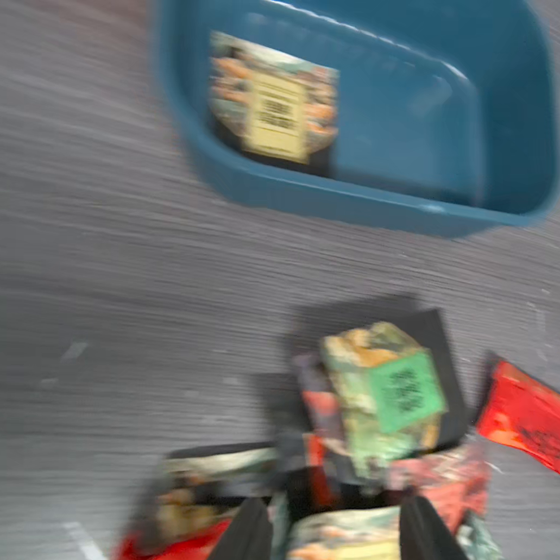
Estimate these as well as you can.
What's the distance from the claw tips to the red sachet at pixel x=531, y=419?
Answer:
around 23.2cm
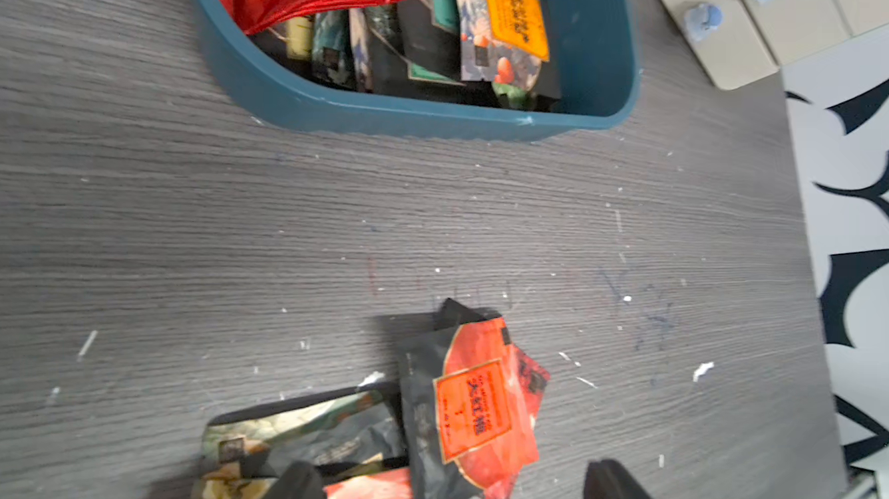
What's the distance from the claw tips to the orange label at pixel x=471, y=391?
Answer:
around 14.0cm
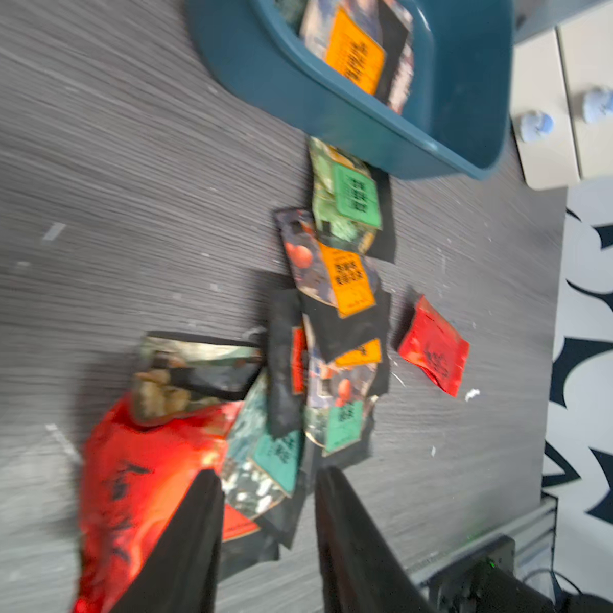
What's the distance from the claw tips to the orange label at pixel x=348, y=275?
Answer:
around 15.4cm
